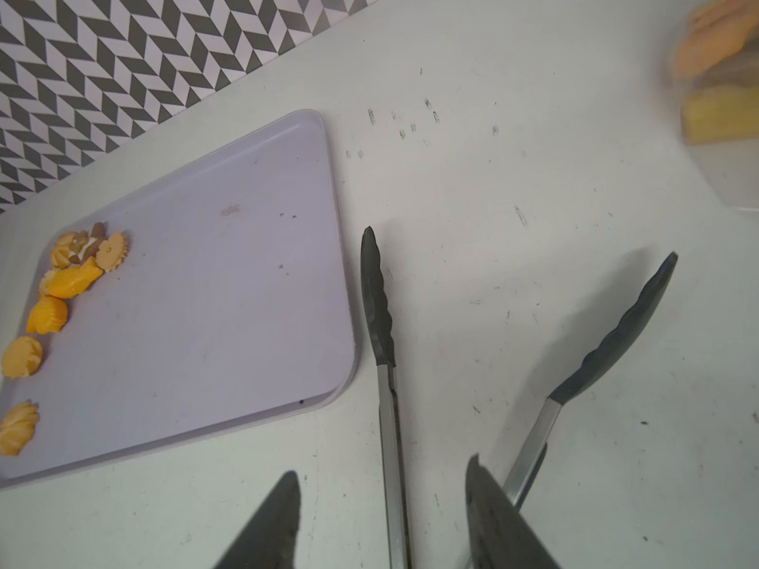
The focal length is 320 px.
Prompt: how far to the lilac tray at (x=205, y=342) from the fingertips
Answer in centimeters. Use a full sentence.
Response: The lilac tray at (x=205, y=342) lies roughly 20.9 cm from the fingertips.

